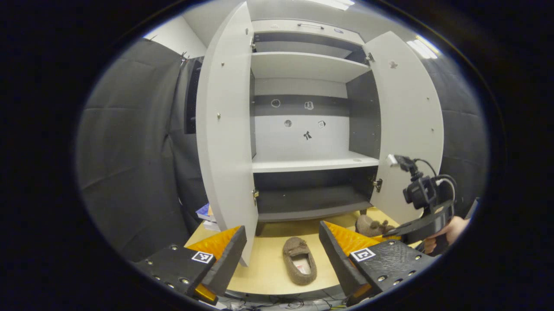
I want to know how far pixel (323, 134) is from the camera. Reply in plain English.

The distance from the camera to pixel (323, 134) is 59.8 cm.

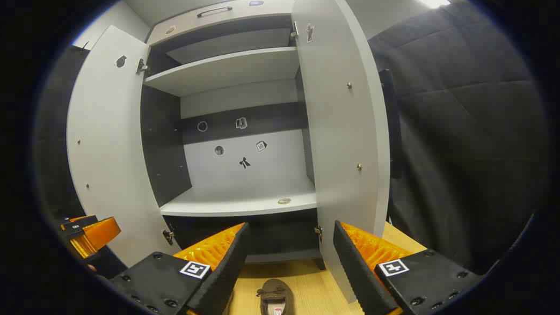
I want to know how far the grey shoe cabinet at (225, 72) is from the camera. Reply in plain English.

The distance from the camera to the grey shoe cabinet at (225, 72) is 49.2 cm.

